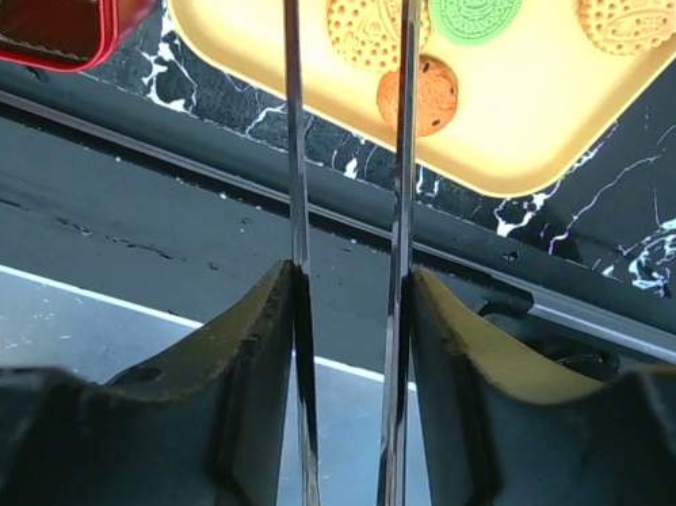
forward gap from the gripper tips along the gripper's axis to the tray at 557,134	13.2 centimeters
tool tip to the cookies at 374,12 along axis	13.6 centimeters
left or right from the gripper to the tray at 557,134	right
